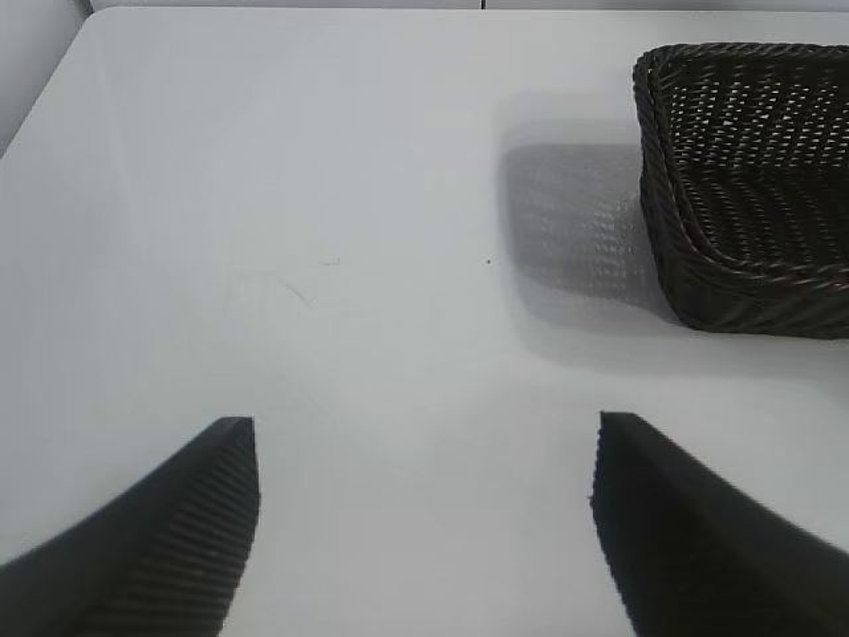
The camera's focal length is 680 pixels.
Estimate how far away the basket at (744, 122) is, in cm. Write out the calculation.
Real size ≈ 19.4 cm
Edge pixels: (741, 44), (741, 331)
Size in pixels = 331 − 44 = 287 px
Depth = focal length × real size ÷ size in pixels = 680 × 19.4 ÷ 287 = 46.0 cm
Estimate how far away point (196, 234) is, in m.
0.476
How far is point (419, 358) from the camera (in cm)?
41.4
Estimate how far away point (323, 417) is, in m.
0.387
